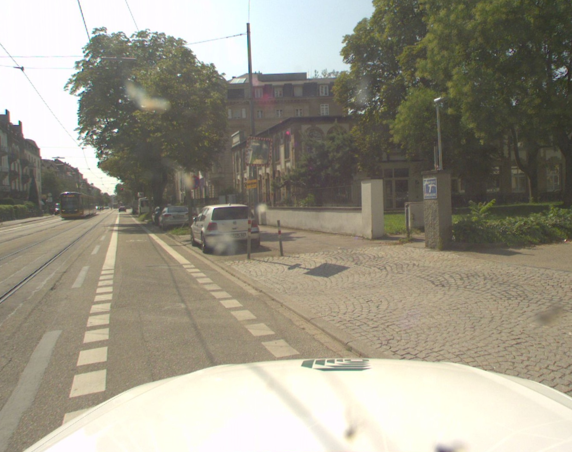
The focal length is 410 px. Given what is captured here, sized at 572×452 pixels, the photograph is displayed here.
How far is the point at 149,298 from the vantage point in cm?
694

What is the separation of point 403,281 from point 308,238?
295 inches

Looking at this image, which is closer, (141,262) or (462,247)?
(462,247)

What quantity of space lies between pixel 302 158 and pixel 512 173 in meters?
17.8

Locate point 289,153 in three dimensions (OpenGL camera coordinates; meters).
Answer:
(0.54, 6.27, -35.69)

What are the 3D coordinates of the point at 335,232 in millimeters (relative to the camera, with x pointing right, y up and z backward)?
(1925, -243, -15150)

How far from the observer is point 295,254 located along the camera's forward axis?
10.9 metres

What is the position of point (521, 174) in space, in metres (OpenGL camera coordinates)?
(19.81, 4.24, -32.50)

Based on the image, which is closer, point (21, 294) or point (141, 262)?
point (21, 294)

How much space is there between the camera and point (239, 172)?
50.6 m

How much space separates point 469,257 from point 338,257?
2.97 m

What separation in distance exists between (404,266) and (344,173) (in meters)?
18.5

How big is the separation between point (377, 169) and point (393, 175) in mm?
4239

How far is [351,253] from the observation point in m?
10.2

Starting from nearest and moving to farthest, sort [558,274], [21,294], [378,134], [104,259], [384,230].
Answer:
[558,274], [21,294], [104,259], [384,230], [378,134]

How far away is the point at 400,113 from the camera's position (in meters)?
19.5

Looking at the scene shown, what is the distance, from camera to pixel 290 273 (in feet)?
27.9

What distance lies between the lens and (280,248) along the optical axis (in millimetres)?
12359

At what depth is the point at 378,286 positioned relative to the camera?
696 cm

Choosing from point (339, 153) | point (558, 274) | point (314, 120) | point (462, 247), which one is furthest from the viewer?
point (314, 120)

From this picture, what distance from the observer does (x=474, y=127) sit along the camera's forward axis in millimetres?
14904

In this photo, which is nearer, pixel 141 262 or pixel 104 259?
pixel 141 262

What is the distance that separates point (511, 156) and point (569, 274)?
29626 millimetres
